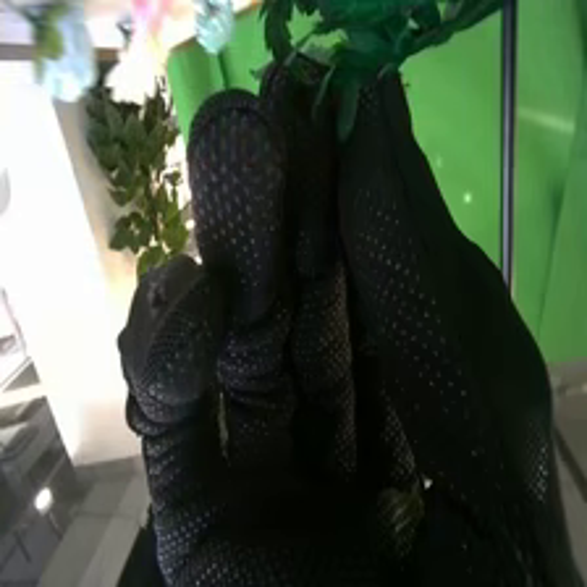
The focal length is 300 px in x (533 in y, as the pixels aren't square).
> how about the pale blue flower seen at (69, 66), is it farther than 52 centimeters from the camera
No.
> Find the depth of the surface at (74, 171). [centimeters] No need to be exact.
It's 255 centimeters away.
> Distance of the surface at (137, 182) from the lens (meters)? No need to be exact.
Looks like 2.82 meters.
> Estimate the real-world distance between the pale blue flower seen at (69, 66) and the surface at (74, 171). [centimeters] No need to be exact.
That's roughly 297 centimeters.
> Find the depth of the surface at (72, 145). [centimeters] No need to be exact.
Roughly 253 centimeters from the viewpoint.
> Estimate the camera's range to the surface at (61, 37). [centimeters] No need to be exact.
I'd estimate 21 centimeters.
